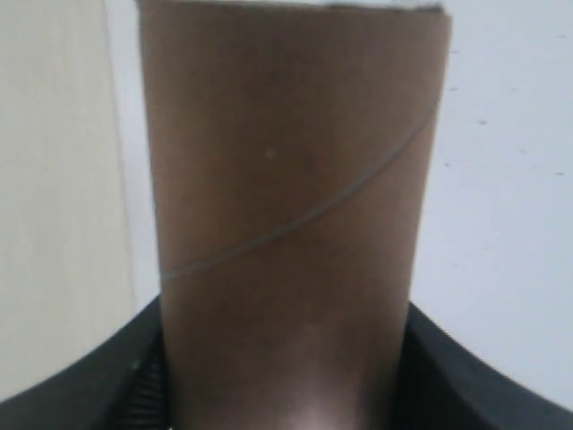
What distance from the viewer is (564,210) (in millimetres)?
319

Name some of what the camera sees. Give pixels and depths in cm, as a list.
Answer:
- empty cardboard tube [291,206]: 6.4 cm
- white tray [506,178]: 33.2 cm

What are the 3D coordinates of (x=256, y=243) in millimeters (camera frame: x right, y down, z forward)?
(-4, 7, 66)

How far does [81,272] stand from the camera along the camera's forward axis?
1.294 ft

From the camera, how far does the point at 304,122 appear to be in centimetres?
6.0

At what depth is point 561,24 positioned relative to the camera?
1.031 ft

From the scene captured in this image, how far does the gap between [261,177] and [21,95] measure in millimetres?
377

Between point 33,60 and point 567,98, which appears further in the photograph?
point 33,60

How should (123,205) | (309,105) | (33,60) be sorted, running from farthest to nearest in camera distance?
(123,205), (33,60), (309,105)

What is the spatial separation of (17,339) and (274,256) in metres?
0.343

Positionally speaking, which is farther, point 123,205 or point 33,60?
point 123,205

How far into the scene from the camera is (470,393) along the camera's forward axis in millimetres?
70

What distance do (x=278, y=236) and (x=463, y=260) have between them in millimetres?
315

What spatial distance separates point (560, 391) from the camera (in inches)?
12.68

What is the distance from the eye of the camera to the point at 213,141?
62 millimetres

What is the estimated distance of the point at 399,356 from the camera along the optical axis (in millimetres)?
92

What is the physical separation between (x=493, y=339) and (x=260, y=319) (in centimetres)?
32.5

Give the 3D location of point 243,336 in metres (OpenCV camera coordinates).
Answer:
(-0.007, 0.023, 0.072)
